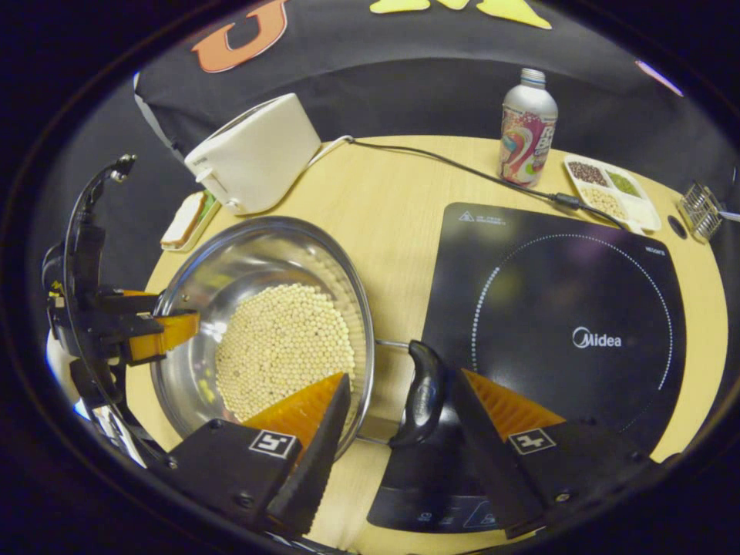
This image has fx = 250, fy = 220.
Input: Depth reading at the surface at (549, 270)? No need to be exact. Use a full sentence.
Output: The camera is separated from the surface at (549, 270) by 16 cm.
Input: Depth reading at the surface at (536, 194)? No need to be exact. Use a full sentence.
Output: The camera is separated from the surface at (536, 194) by 26 cm.
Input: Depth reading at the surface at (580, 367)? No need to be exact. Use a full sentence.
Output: The camera is separated from the surface at (580, 367) by 12 cm.
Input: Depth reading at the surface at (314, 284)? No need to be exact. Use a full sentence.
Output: The camera is separated from the surface at (314, 284) by 24 cm.
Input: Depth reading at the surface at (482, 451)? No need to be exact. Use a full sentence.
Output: The camera is separated from the surface at (482, 451) by 7 cm.
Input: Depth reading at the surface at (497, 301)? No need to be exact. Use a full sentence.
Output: The camera is separated from the surface at (497, 301) by 17 cm.
